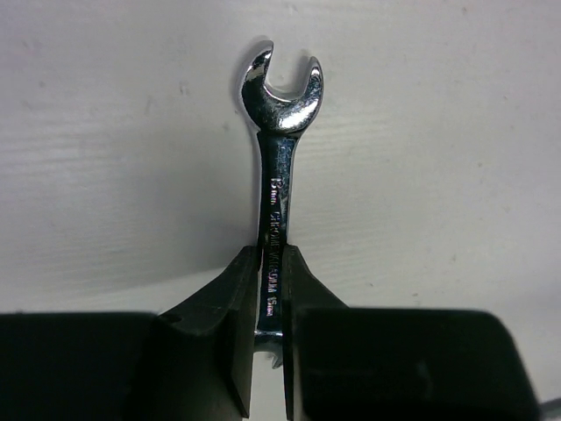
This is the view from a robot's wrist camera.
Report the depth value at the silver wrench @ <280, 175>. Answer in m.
0.12 meters
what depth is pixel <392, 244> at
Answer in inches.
7 inches
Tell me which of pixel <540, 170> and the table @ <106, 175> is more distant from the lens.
Pixel <540, 170>
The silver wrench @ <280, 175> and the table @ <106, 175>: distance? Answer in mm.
59 millimeters
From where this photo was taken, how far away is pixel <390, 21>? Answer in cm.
11 centimeters
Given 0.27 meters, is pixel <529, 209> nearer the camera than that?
Yes
